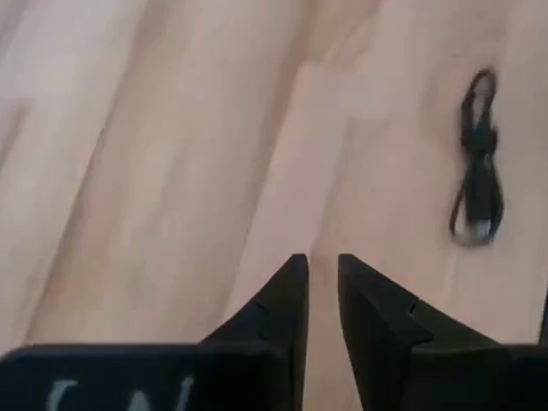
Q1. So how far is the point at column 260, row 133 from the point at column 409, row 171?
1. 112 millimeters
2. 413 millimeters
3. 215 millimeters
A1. 1. 112 millimeters

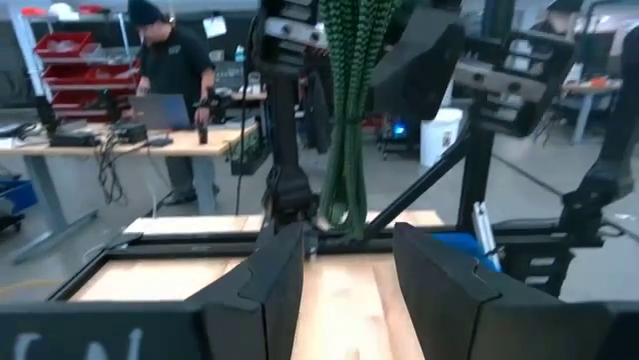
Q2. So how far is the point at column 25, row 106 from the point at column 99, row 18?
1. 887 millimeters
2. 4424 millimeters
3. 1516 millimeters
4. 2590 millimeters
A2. 3. 1516 millimeters

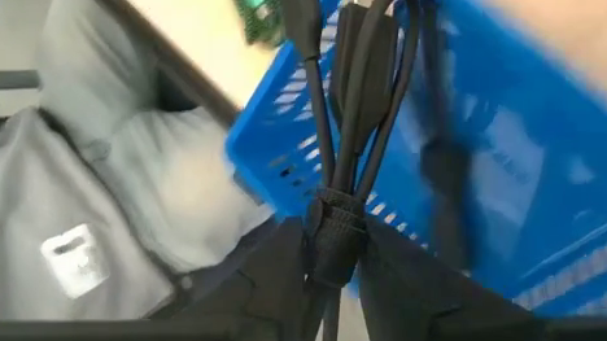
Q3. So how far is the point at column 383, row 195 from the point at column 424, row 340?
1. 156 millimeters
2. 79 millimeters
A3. 1. 156 millimeters

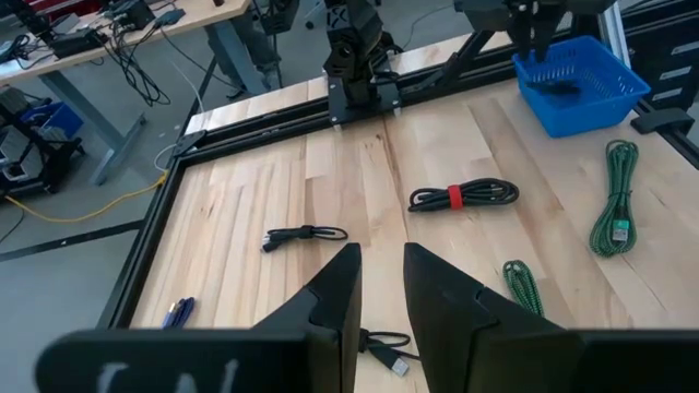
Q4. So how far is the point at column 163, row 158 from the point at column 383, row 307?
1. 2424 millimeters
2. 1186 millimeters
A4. 1. 2424 millimeters

